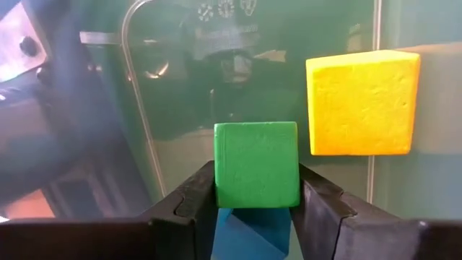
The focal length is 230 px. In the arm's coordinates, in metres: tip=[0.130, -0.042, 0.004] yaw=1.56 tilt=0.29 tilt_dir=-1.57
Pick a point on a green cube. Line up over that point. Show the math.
Green cube: pixel (255, 173)
Going straight down, the gripper lands at: (254, 172)
Offset right in the picture ≈ 0.005 m
Offset up in the picture ≈ 0.014 m
Picture right, in the arm's axes = (cos(yaw), sin(yaw)) = (cos(1.56), sin(1.56)) = (0.011, 1.000)
Picture up, in the arm's axes = (-sin(yaw), cos(yaw)) = (-1.000, 0.011)
Move = offset right × picture right + offset up × picture up = 0.005 × (0.011, 1.000) + 0.014 × (-1.000, 0.011) = (-0.014, 0.005) m
New position = tip + move = (0.130, -0.042) + (-0.014, 0.005) = (0.116, -0.037) m
Distance to move = √((-0.014)² + 0.005²) = 0.015 m
Lined up to begin with (within 0.02 m)? 0.015 < 0.02, so yes
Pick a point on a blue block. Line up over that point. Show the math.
Blue block: pixel (249, 235)
Going straight down, the gripper lands at: (254, 172)
Offset right in the picture ≈ 0.003 m
Offset up in the picture ≈ -0.013 m
Picture right, in the arm's axes = (cos(yaw), sin(yaw)) = (cos(1.56), sin(1.56)) = (0.011, 1.000)
Picture up, in the arm's axes = (-sin(yaw), cos(yaw)) = (-1.000, 0.011)
Move = offset right × picture right + offset up × picture up = 0.003 × (0.011, 1.000) + (-0.013) × (-1.000, 0.011) = (0.013, 0.003) m
New position = tip + move = (0.130, -0.042) + (0.013, 0.003) = (0.143, -0.039) m
Distance to move = √(0.013² + 0.003²) = 0.013 m
Lined up to begin with (within 0.02 m)? 0.013 < 0.02, so yes
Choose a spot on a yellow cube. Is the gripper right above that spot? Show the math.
Yellow cube: pixel (361, 101)
Going straight down, the gripper lands at: (254, 172)
Offset right in the picture ≈ 0.037 m
Offset up in the picture ≈ 0.039 m
Picture right, in the arm's axes = (cos(yaw), sin(yaw)) = (cos(1.56), sin(1.56)) = (0.011, 1.000)
Picture up, in the arm's axes = (-sin(yaw), cos(yaw)) = (-1.000, 0.011)
Move = offset right × picture right + offset up × picture up = 0.037 × (0.011, 1.000) + 0.039 × (-1.000, 0.011) = (-0.039, 0.037) m
New position = tip + move = (0.130, -0.042) + (-0.039, 0.037) = (0.091, -0.005) m
Distance to move = √((-0.039)² + 0.037²) = 0.054 m
Lined up (within 0.02 m)? 0.054 ≥ 0.02, so no
